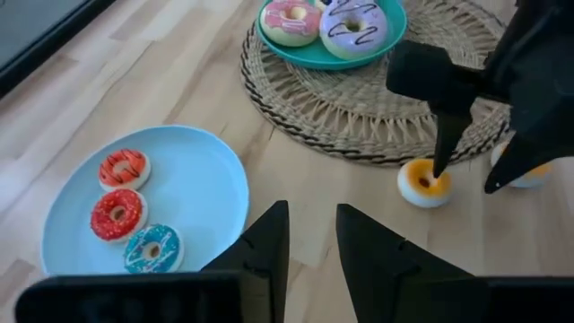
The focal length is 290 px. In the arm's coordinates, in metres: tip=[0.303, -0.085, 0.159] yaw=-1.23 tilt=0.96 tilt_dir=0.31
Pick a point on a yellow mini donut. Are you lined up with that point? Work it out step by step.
Yellow mini donut: at (425, 189)
Going straight down, the gripper lands at: (295, 300)
Gap right in the picture ≈ 0.126 m
Gap up in the picture ≈ 0.095 m
Picture right, in the arm's axes = (cos(yaw), sin(yaw)) = (cos(-1.23), sin(-1.23)) = (0.334, -0.942)
Picture up, in the arm's axes = (-sin(yaw), cos(yaw)) = (0.942, 0.334)
Move = gap right · picture right + gap up · picture up = 0.126 · (0.334, -0.942) + 0.095 · (0.942, 0.334) = (0.132, -0.087) m
New position = tip + move = (0.303, -0.085) + (0.132, -0.087) = (0.435, -0.172) m
Length of the move = √(0.132² + (-0.087)²) = 0.158 m
Lined up (within 0.02 m)? 0.158 ≥ 0.02, so no
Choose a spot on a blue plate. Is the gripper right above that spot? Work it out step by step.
Blue plate: at (194, 191)
Going straight down, the gripper lands at: (295, 300)
Gap right in the picture ≈ -0.105 m
Gap up in the picture ≈ 0.104 m
Picture right, in the arm's axes = (cos(yaw), sin(yaw)) = (cos(-1.23), sin(-1.23)) = (0.334, -0.942)
Picture up, in the arm's axes = (-sin(yaw), cos(yaw)) = (0.942, 0.334)
Move = gap right · picture right + gap up · picture up = -0.105 · (0.334, -0.942) + 0.104 · (0.942, 0.334) = (0.063, 0.134) m
New position = tip + move = (0.303, -0.085) + (0.063, 0.134) = (0.366, 0.049) m
Length of the move = √(0.063² + 0.134²) = 0.148 m
Lined up (within 0.02 m)? 0.148 ≥ 0.02, so no
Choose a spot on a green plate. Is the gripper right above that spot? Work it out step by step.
Green plate: at (309, 56)
Going straight down, the gripper lands at: (295, 300)
Gap right in the picture ≈ 0.020 m
Gap up in the picture ≈ 0.290 m
Picture right, in the arm's axes = (cos(yaw), sin(yaw)) = (cos(-1.23), sin(-1.23)) = (0.334, -0.942)
Picture up, in the arm's axes = (-sin(yaw), cos(yaw)) = (0.942, 0.334)
Move = gap right · picture right + gap up · picture up = 0.020 · (0.334, -0.942) + 0.290 · (0.942, 0.334) = (0.280, 0.078) m
New position = tip + move = (0.303, -0.085) + (0.280, 0.078) = (0.583, -0.007) m
Length of the move = √(0.280² + 0.078²) = 0.291 m
Lined up (within 0.02 m)? 0.291 ≥ 0.02, so no
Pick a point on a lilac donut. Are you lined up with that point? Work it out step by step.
Lilac donut: at (353, 19)
Going straight down, the gripper lands at: (295, 300)
Gap right in the picture ≈ 0.072 m
Gap up in the picture ≈ 0.315 m
Picture right, in the arm's axes = (cos(yaw), sin(yaw)) = (cos(-1.23), sin(-1.23)) = (0.334, -0.942)
Picture up, in the arm's axes = (-sin(yaw), cos(yaw)) = (0.942, 0.334)
Move = gap right · picture right + gap up · picture up = 0.072 · (0.334, -0.942) + 0.315 · (0.942, 0.334) = (0.321, 0.037) m
New position = tip + move = (0.303, -0.085) + (0.321, 0.037) = (0.624, -0.048) m
Length of the move = √(0.321² + 0.037²) = 0.323 m
Lined up (within 0.02 m)? 0.323 ≥ 0.02, so no
